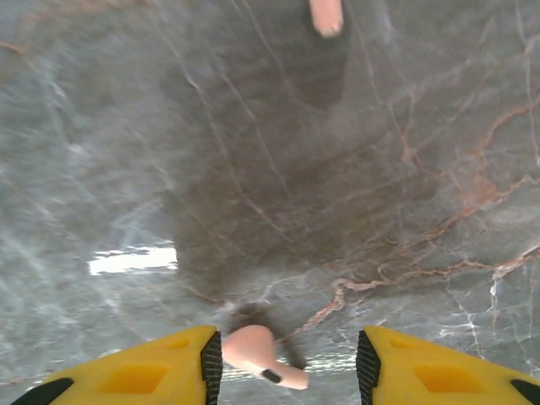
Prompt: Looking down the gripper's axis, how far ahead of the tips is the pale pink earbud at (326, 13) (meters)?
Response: Around 0.014 m to go.

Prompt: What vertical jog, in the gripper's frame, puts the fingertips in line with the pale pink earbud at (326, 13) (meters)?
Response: It's 0.078 m up.

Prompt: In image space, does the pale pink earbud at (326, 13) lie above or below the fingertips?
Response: In the camera image, the pale pink earbud at (326, 13) is above the fingertips.

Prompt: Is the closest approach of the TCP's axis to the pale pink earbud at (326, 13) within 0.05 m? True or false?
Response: false

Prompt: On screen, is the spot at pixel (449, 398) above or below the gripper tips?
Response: In the image, the spot at pixel (449, 398) is below the gripper tips.

